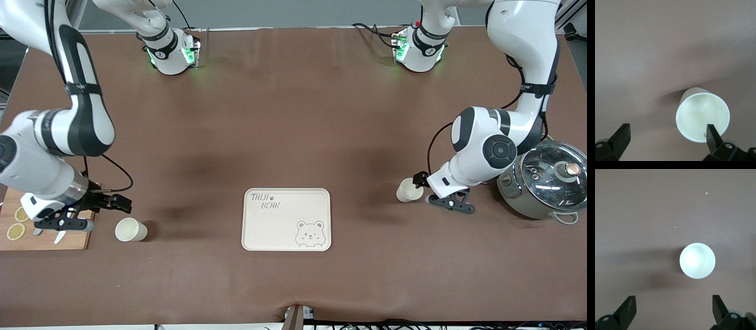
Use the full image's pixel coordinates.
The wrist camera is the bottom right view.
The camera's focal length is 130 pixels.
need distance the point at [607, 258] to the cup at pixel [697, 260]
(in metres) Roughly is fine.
0.25 m
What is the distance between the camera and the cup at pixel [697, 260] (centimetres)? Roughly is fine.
34 cm
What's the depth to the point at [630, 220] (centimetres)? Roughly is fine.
37 cm
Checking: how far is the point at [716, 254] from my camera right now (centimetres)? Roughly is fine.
35 cm
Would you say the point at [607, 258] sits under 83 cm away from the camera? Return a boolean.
true
